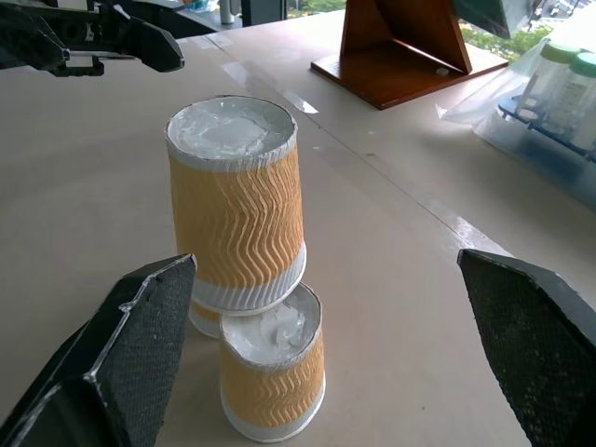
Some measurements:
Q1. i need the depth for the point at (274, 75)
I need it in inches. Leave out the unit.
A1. 22.3

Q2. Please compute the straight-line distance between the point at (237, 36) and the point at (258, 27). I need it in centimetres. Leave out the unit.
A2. 6.1

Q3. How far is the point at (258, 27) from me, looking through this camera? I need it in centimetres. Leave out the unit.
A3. 71.9

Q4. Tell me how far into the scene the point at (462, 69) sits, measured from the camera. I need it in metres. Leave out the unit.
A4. 0.558

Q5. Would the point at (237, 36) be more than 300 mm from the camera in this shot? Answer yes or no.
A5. yes

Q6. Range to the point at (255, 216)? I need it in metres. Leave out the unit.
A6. 0.156

